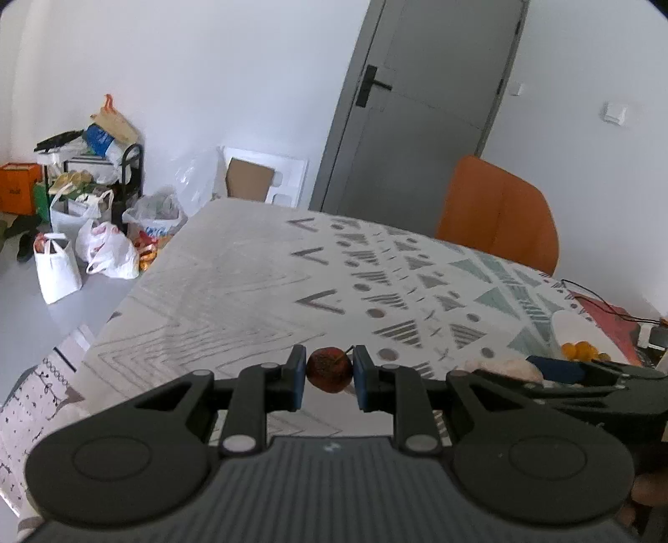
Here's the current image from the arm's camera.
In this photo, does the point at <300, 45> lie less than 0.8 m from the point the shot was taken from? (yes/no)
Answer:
no
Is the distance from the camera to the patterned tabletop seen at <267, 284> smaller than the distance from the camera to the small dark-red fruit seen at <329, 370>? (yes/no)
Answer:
no
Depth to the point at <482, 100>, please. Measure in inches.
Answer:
approximately 56.2 in
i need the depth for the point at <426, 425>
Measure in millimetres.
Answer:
approximately 66 mm
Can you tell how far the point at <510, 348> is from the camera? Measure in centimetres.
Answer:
approximately 31.5 cm
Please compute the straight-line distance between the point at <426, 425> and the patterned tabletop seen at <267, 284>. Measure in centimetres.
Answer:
approximately 24.8 cm
